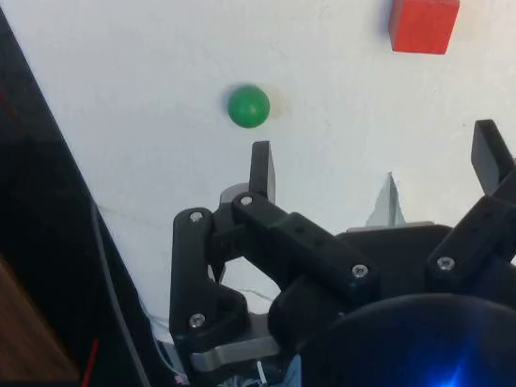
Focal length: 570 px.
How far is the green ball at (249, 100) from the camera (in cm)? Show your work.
Physical size: about 4.2 cm
Opposite edges: (249, 85), (249, 127)
Size in pixels = 127 - 85 = 42 px
Depth = focal length * physical size / size in pixels = 570 * 4.2 / 42 = 57.0 cm
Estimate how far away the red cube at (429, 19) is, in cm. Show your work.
Physical size: about 5.6 cm
Opposite edges: (391, 17), (454, 21)
Size in pixels = sqrt((454 - 391)^2 + (21 - 17)^2) = 63 px
Depth = focal length * physical size / size in pixels = 570 * 5.6 / 63 = 50.7 cm
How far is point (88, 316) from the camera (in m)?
1.237
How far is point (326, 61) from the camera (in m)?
0.584
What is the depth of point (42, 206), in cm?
150.9
